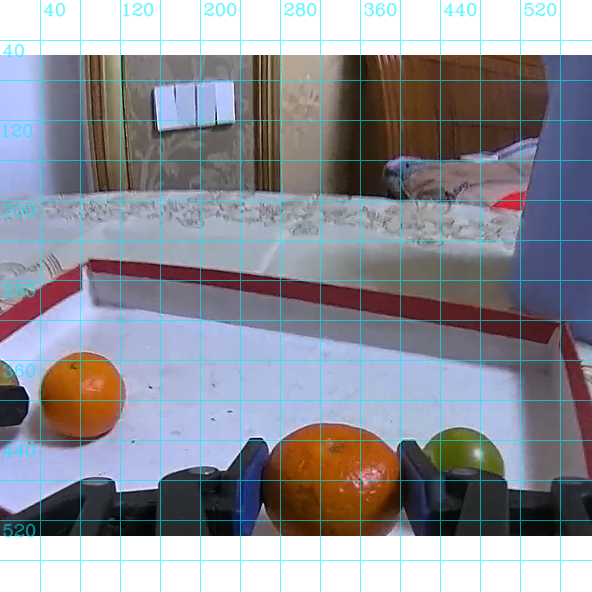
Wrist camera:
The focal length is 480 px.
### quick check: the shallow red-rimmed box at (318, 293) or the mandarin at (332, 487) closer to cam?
mandarin

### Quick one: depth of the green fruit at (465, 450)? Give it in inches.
6.4

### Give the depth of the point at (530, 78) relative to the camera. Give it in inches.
53.9

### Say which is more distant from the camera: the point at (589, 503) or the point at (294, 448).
point at (294, 448)

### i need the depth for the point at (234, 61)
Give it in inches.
36.6

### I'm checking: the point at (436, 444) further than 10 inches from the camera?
Nope

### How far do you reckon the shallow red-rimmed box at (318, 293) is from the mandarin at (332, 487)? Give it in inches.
7.1

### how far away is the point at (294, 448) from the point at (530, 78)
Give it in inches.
65.1

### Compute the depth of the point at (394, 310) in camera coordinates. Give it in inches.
10.6

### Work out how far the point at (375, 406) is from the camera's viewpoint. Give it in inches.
9.1

